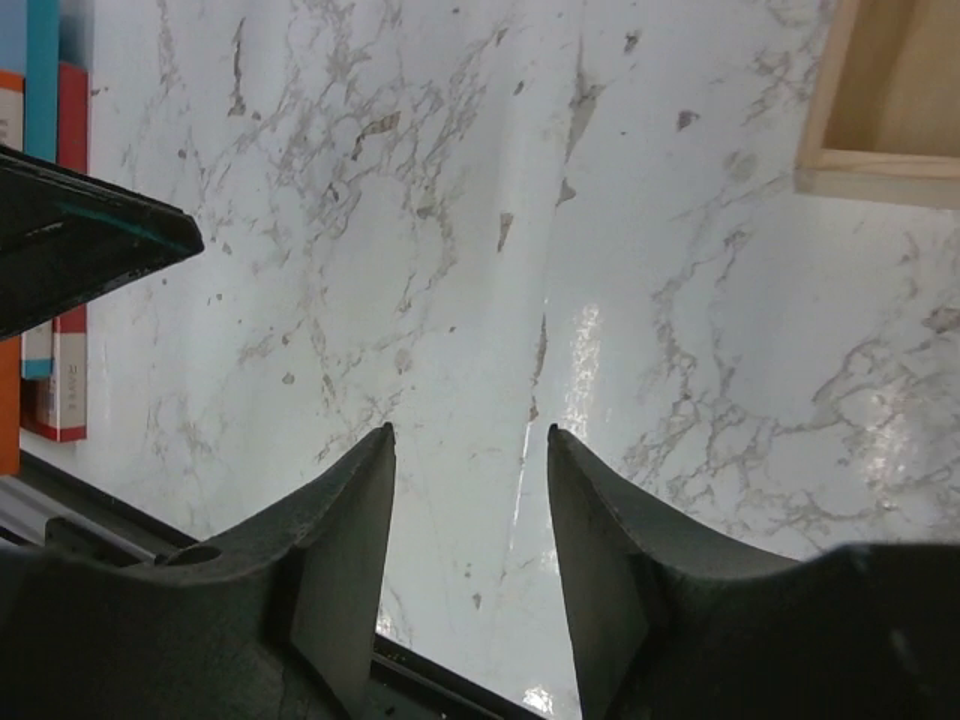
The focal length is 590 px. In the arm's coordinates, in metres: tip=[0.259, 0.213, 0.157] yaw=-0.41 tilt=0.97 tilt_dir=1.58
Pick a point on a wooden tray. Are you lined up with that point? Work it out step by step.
Wooden tray: at (881, 134)
Spot straight below the gripper: (626, 401)
Gap right in the image ~ 0.099 m
Gap up in the image ~ 0.104 m
Image right, in the arm's axes = (cos(yaw), sin(yaw)) = (cos(-0.41), sin(-0.41)) = (0.917, -0.399)
Image up, in the arm's axes = (-sin(yaw), cos(yaw)) = (0.399, 0.917)
Move = gap right * image right + gap up * image up = 0.099 * (0.917, -0.399) + 0.104 * (0.399, 0.917) = (0.132, 0.056) m
Target = tip + move = (0.259, 0.213) + (0.132, 0.056) = (0.391, 0.269) m
Distance to move = sqrt(0.132**2 + 0.056**2) = 0.143 m
Lined up (within 0.02 m)? 0.143 >= 0.02, so no
